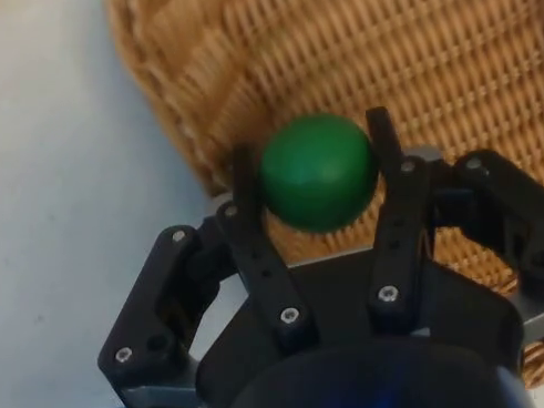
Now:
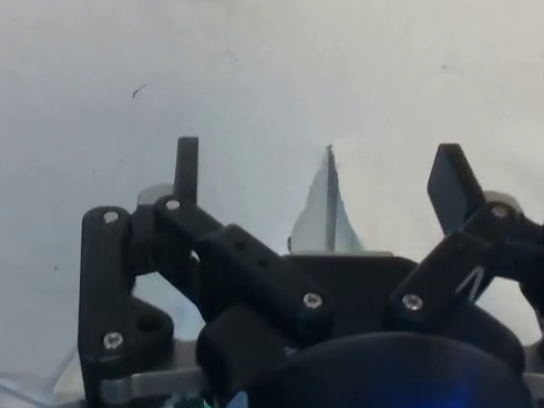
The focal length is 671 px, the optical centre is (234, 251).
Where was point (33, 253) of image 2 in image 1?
out of view
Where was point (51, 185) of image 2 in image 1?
out of view
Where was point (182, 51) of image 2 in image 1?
out of view
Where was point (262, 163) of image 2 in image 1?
out of view
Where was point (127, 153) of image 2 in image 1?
out of view
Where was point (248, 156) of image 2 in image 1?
out of view
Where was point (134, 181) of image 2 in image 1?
out of view
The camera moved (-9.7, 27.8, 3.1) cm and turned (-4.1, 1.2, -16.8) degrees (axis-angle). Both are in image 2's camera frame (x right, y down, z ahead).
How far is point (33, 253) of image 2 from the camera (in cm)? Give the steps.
Match in image 1: out of view, so can't triangulate
Estimated depth ≈ 63.7 cm
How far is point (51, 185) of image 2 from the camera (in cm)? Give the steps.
Match in image 1: out of view, so can't triangulate
Estimated depth ≈ 58.1 cm
